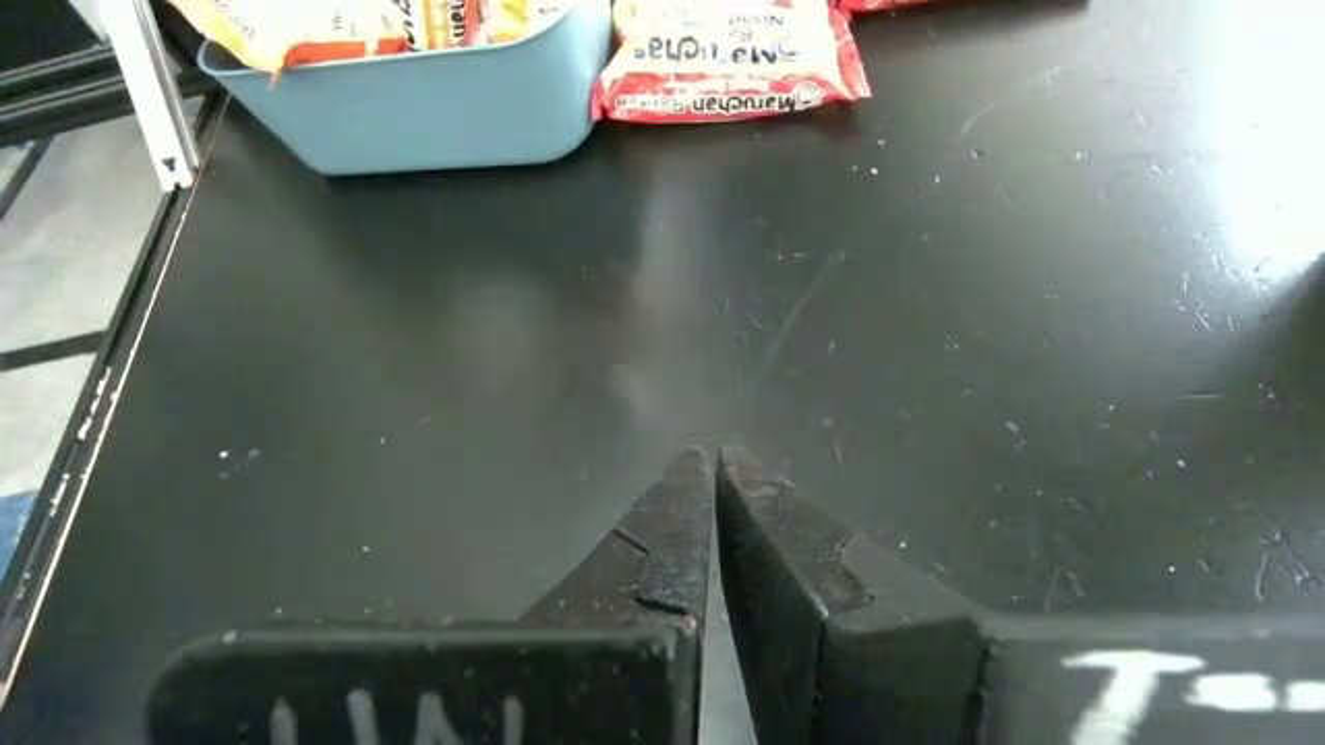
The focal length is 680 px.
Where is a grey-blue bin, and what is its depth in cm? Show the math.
Pixel: (470, 106)
Edges: (255, 115), (594, 77)
Size in the image = √((594 - 255)² + (115 - 77)²) = 341 px
Physical size ≈ 17.6 cm
Distance from the camera = focal length × physical size / size in the image = 680 × 17.6 / 341 = 35.1 cm
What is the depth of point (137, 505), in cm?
28.8
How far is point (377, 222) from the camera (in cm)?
36.7
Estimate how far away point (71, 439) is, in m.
0.32
